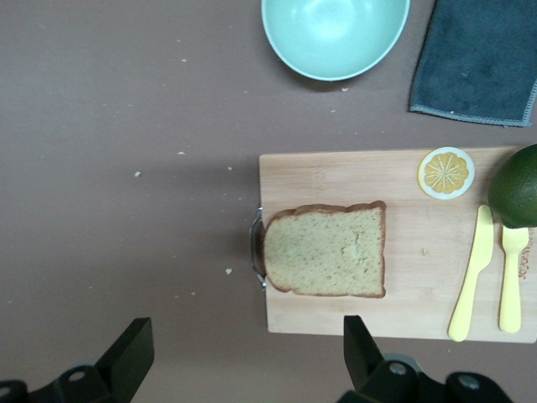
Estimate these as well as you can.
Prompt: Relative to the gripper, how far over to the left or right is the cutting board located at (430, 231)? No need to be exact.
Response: right 20 centimeters

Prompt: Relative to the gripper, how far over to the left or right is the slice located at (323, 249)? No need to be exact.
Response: right 8 centimeters

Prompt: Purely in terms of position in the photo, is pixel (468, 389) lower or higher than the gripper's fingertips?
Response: lower

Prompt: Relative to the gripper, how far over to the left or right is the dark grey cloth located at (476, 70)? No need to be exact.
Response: right 23 centimeters

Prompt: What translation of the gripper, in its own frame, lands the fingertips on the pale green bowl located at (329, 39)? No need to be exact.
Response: right 8 centimeters, up 21 centimeters, forward 20 centimeters

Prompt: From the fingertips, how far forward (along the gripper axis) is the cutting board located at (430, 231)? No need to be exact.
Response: 21 centimeters

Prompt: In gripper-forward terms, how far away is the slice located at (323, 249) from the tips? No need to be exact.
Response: 22 centimeters

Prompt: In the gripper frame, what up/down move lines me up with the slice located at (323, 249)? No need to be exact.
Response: down 2 centimeters

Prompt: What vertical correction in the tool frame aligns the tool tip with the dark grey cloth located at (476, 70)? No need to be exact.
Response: up 18 centimeters

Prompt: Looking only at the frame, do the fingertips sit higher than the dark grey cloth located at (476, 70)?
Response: no

